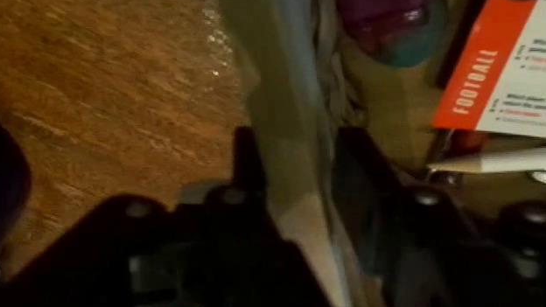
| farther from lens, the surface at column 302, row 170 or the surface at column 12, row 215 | The surface at column 12, row 215 |
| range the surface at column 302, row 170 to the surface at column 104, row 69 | 5.7 in |
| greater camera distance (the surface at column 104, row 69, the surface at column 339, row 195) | The surface at column 104, row 69 |
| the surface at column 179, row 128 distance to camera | 10.9 in |
